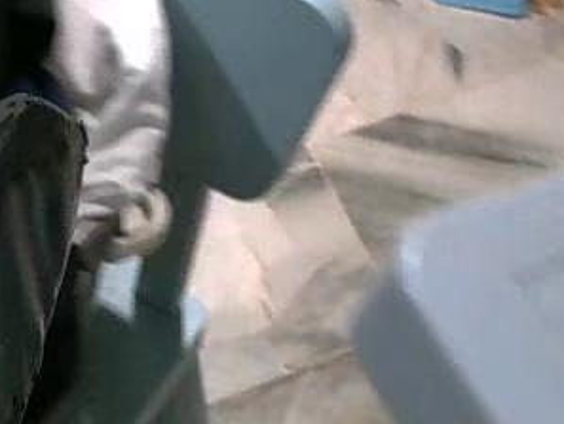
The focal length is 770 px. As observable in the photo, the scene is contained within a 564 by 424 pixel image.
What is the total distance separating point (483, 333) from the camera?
0.21 meters

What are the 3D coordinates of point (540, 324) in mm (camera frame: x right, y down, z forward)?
(71, 30, 218)

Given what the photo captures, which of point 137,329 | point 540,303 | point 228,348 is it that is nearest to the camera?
point 540,303

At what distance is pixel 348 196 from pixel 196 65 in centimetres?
74.4

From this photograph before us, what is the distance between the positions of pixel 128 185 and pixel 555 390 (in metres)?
0.27

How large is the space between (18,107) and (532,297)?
172 mm

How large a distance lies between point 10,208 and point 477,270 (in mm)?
170

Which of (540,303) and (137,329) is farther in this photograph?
(137,329)

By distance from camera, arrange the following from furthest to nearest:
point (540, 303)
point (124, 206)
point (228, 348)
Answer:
point (228, 348)
point (124, 206)
point (540, 303)

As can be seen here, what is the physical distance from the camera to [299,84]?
505 millimetres

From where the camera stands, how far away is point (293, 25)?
18.97 inches

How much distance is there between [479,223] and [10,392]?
175mm

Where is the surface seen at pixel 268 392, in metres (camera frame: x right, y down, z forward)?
(-0.019, 0.229, 1.021)

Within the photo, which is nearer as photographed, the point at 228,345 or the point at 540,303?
the point at 540,303

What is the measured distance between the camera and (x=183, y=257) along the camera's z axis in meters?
0.68

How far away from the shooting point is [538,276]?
228mm

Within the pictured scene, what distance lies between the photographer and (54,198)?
3.60 inches

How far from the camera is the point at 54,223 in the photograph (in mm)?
92

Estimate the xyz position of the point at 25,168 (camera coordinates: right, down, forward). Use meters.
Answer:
(-0.027, -0.005, 0.081)

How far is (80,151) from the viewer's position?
10.4 cm

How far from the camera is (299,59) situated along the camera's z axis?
49.4cm
